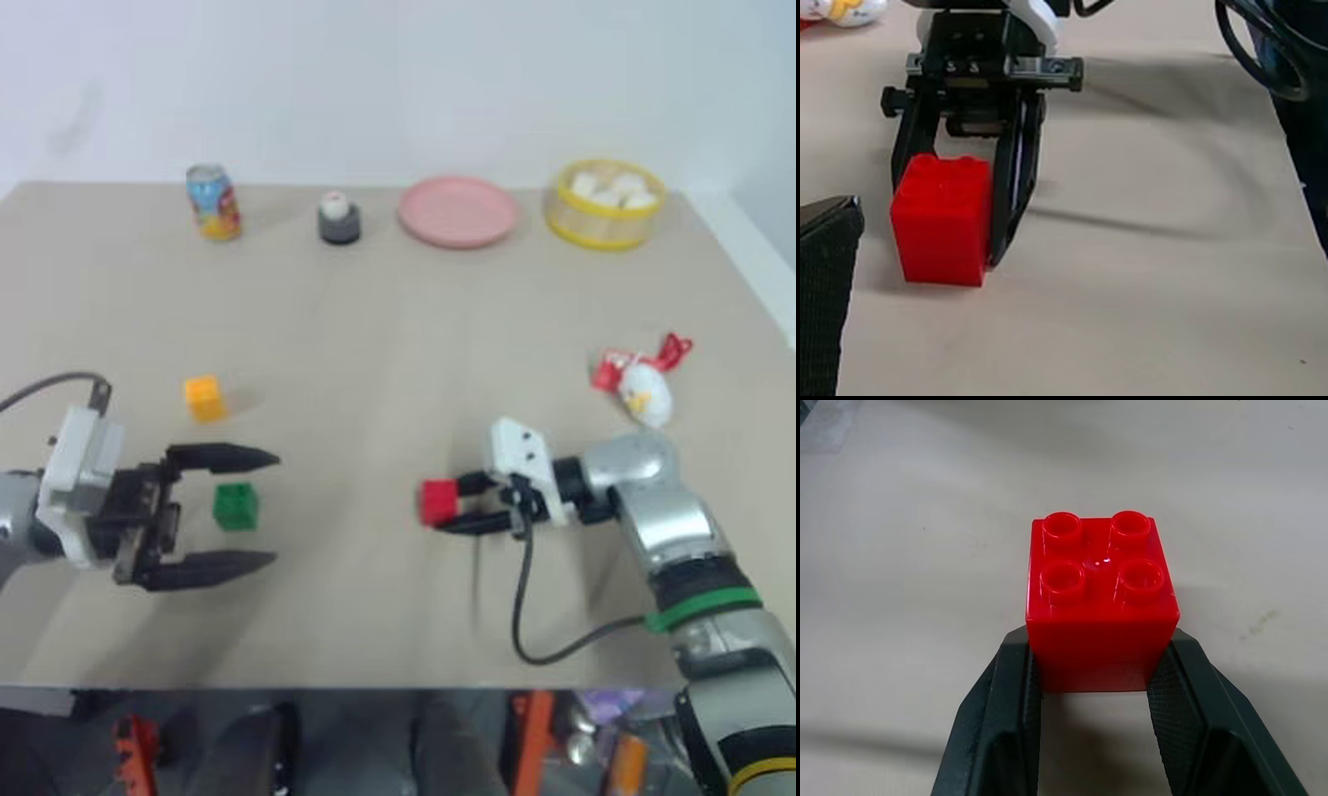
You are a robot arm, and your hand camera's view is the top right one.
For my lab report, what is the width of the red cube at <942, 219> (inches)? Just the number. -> 1.4
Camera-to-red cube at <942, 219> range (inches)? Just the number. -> 9.9
